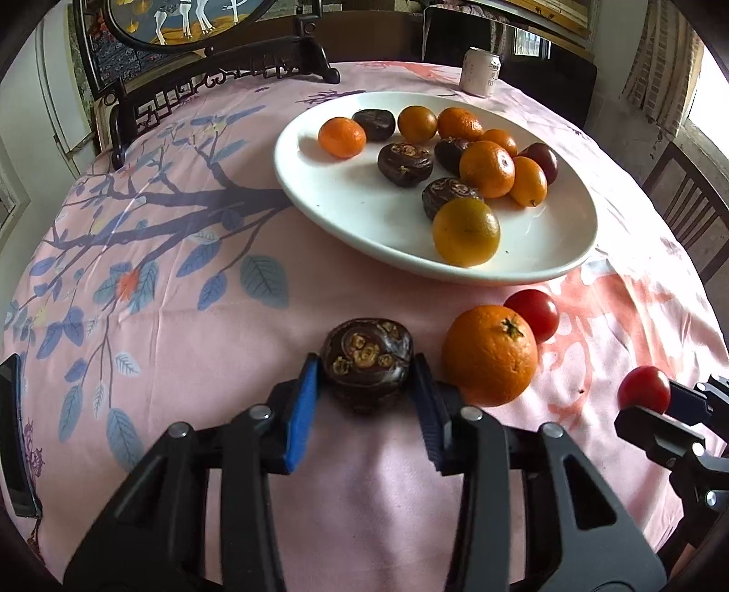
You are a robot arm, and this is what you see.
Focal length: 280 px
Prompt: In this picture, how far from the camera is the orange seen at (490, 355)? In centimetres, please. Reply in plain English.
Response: From the viewpoint of this photo, the orange seen at (490, 355) is 9.7 centimetres away.

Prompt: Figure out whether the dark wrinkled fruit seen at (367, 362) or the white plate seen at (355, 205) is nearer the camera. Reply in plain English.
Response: Of the white plate seen at (355, 205) and the dark wrinkled fruit seen at (367, 362), the one in front from the camera's view is the dark wrinkled fruit.

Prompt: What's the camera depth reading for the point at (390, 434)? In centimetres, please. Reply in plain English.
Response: The distance between the lens and the point at (390, 434) is 10.9 centimetres.

